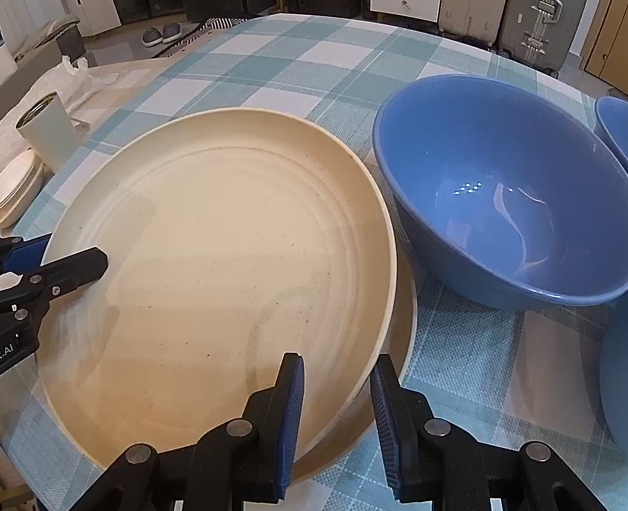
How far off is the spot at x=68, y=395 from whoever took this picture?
around 136 mm

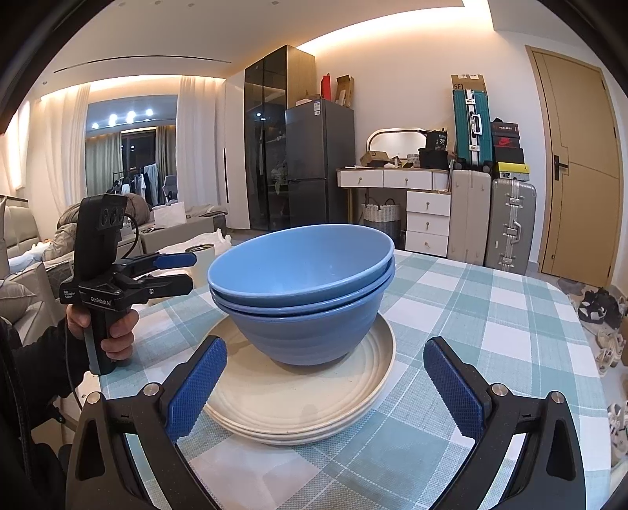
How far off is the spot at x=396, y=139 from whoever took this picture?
around 2011 mm

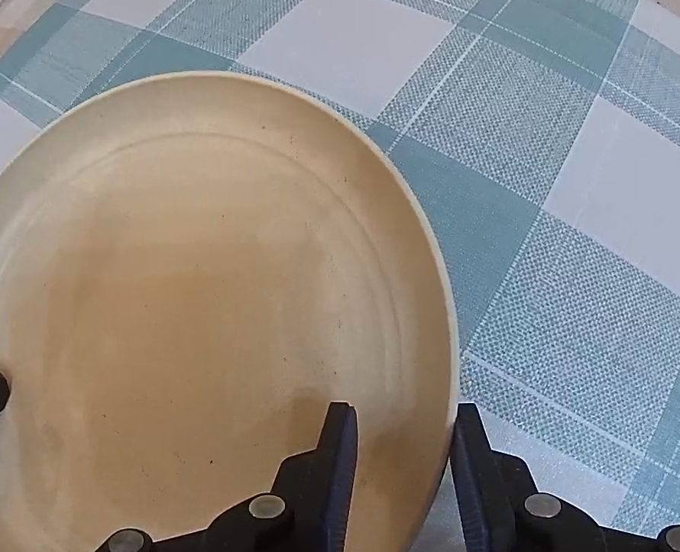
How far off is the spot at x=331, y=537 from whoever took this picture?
around 71 mm

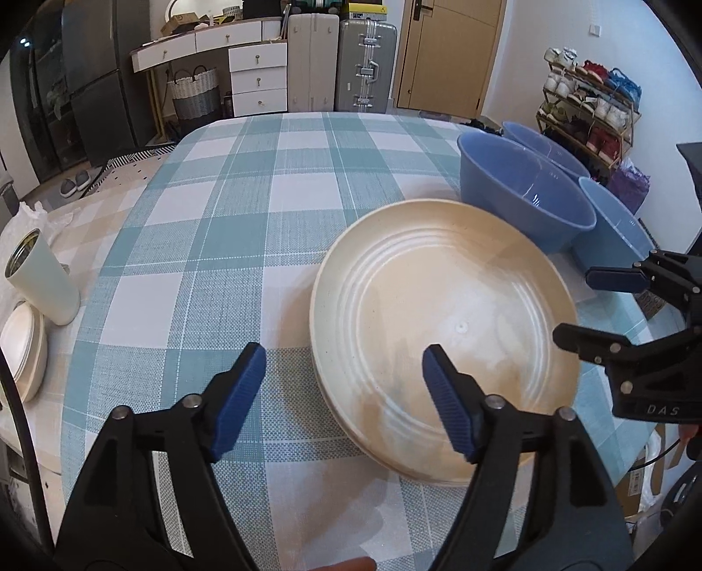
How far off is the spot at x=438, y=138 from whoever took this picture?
around 504 mm

